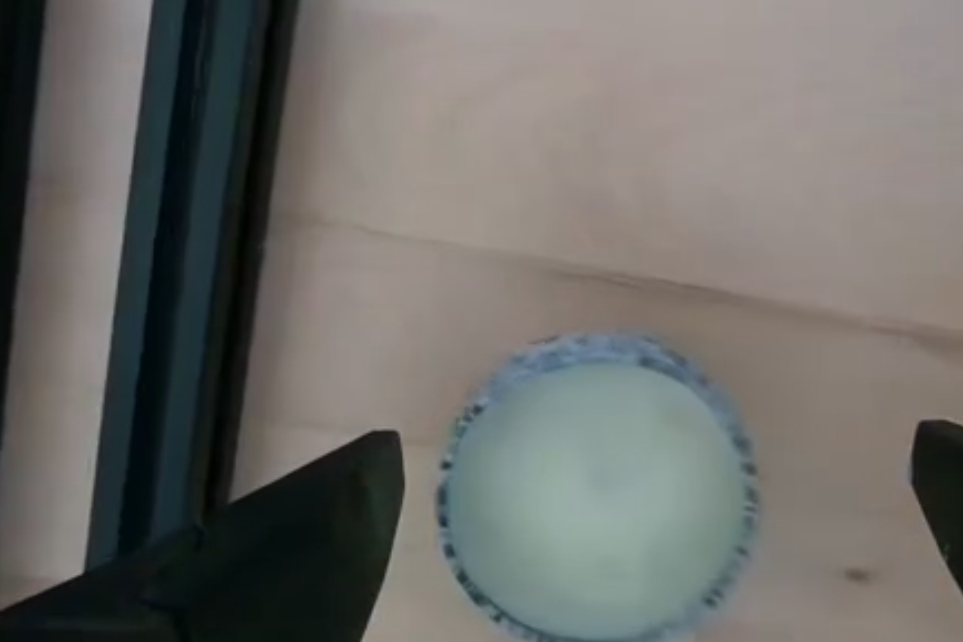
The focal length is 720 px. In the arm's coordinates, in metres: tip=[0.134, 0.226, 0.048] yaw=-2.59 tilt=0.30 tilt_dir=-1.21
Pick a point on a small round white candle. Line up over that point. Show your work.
Small round white candle: at (592, 489)
Going straight down, the gripper lands at: (632, 419)
Error right in the image ~ -0.008 m
Error up in the image ~ -0.014 m
Image right, in the arm's axes = (cos(yaw), sin(yaw)) = (cos(-2.59), sin(-2.59)) = (-0.852, -0.524)
Image up, in the arm's axes = (-sin(yaw), cos(yaw)) = (0.524, -0.852)
Move = error right * image right + error up * image up = -0.008 * (-0.852, -0.524) + (-0.014) * (0.524, -0.852) = (-0.001, 0.016) m
New position = tip + move = (0.134, 0.226) + (-0.001, 0.016) = (0.133, 0.242) m
Length of the move = sqrt((-0.001)**2 + 0.016**2) = 0.016 m
Lined up already (within 0.02 m)? 0.016 < 0.02, so yes
